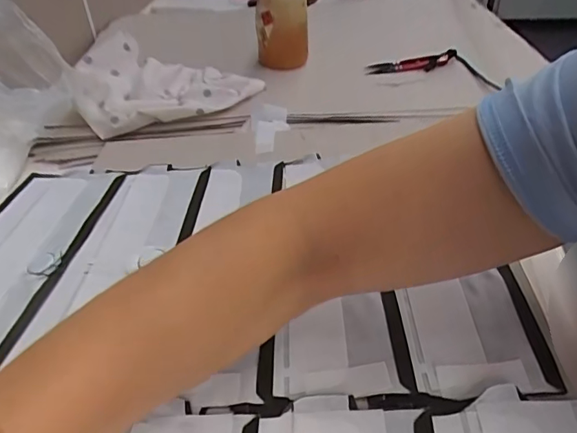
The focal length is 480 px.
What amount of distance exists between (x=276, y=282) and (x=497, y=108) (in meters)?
0.141

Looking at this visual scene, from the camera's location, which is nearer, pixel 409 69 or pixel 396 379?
pixel 396 379

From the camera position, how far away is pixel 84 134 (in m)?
0.547

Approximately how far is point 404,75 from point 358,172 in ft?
1.231

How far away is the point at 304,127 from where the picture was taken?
52.2cm

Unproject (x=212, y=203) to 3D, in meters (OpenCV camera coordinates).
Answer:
(-0.074, -0.013, 0.468)

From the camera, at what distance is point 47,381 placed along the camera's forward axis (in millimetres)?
211

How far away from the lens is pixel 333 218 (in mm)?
253

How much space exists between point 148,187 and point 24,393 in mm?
256

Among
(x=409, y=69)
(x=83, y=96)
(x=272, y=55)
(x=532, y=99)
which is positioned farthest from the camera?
(x=272, y=55)

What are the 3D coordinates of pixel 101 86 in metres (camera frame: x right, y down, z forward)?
(-0.220, -0.152, 0.561)

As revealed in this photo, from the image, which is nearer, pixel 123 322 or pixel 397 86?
pixel 123 322

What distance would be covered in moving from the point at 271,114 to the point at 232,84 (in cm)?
6.8

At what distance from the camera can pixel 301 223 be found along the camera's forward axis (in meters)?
0.254

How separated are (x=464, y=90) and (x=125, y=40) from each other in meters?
0.424

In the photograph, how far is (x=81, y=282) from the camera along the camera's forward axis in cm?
36.1

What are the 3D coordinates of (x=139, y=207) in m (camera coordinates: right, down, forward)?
(-0.129, -0.008, 0.412)

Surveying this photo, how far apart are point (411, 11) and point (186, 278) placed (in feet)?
2.886

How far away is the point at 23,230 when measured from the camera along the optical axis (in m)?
0.400

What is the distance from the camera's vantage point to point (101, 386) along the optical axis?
0.215 m

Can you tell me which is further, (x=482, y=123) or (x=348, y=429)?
(x=348, y=429)

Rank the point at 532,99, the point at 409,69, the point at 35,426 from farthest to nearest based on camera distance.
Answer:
the point at 409,69 > the point at 532,99 > the point at 35,426

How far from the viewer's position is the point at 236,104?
1.815 feet
